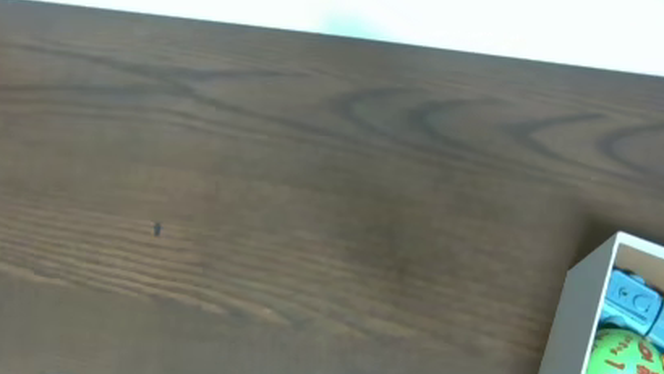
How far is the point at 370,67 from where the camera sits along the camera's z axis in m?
0.626

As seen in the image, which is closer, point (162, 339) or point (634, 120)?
point (162, 339)

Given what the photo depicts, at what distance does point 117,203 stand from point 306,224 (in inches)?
7.93

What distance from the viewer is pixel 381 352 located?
0.475 metres

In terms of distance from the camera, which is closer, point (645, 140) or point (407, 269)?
point (407, 269)

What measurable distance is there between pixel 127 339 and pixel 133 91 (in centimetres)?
28.9

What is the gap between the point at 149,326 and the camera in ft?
1.599

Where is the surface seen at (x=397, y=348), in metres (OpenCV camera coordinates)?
(0.060, 0.149, 0.476)

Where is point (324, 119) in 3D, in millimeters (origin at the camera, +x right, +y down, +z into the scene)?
(-8, -75, 594)

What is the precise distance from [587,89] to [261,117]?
371 millimetres

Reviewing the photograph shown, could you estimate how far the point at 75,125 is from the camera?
1.950 ft

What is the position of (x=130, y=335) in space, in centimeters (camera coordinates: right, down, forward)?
(-19.0, 14.0, 48.3)

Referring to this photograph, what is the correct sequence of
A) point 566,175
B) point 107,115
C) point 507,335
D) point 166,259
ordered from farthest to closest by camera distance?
1. point 107,115
2. point 566,175
3. point 166,259
4. point 507,335

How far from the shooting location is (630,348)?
38.8 cm

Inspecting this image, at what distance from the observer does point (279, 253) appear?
0.520 metres

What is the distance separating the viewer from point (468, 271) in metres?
0.510

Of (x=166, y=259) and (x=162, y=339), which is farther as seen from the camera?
(x=166, y=259)

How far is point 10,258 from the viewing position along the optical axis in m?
0.520

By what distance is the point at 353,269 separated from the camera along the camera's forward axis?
1.679 ft

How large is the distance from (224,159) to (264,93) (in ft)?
0.316

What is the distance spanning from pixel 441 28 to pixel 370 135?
15.2 cm

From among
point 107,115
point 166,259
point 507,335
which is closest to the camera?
point 507,335

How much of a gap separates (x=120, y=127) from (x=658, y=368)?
56.3 centimetres
